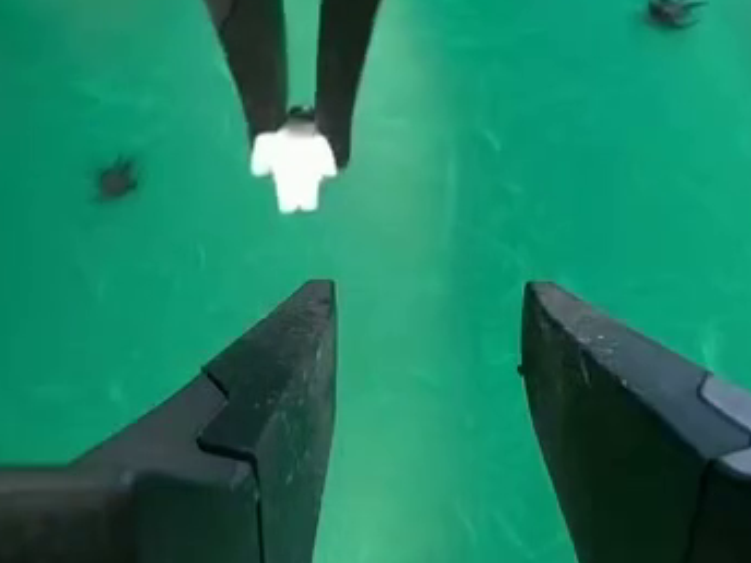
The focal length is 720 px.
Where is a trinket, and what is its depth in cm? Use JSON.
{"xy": [297, 166], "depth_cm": 15.8}
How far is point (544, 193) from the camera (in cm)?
33.5
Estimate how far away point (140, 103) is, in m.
0.40
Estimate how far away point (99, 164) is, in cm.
38.4
